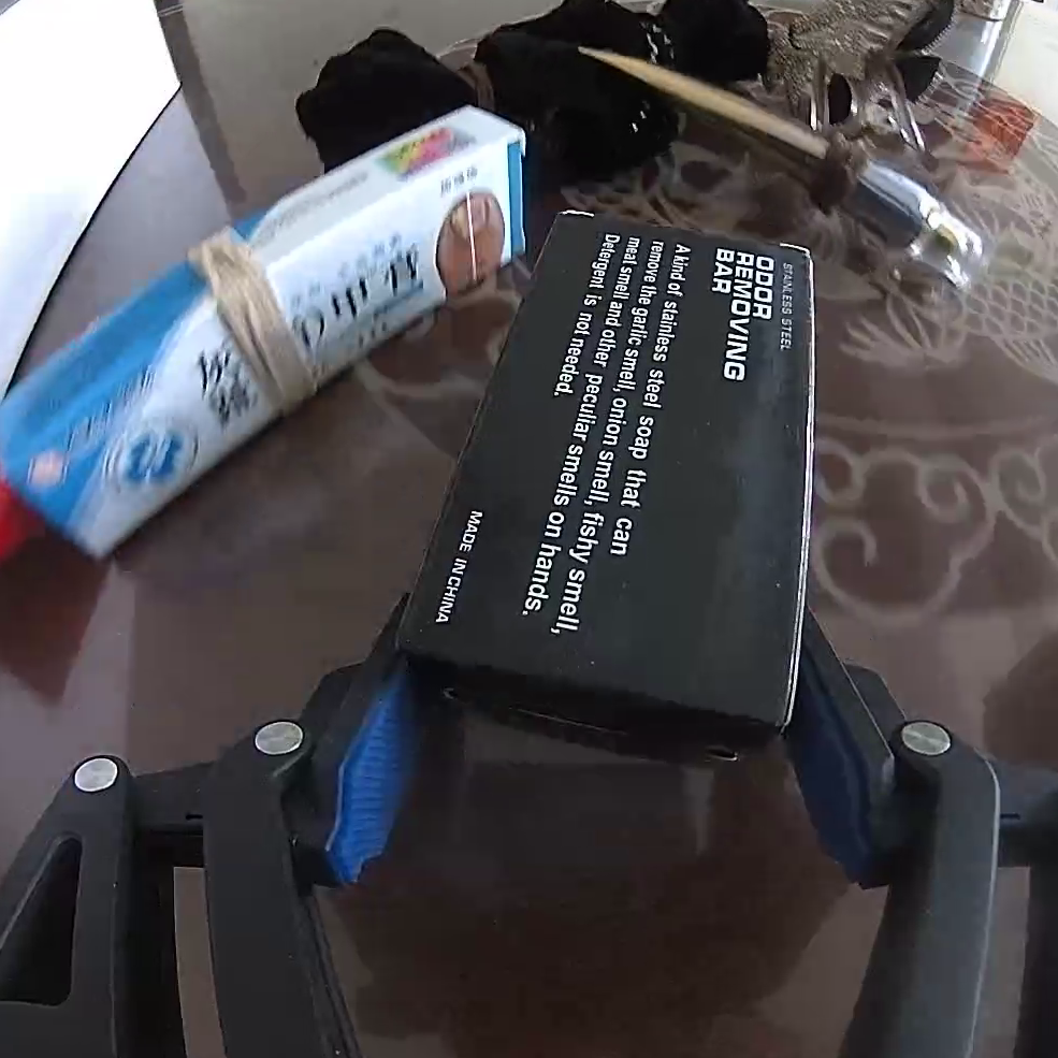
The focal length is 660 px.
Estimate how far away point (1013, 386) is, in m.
0.172
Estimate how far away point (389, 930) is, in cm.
9.8
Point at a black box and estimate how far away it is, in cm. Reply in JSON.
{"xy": [614, 565], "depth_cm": 9.3}
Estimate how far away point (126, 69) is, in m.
0.208
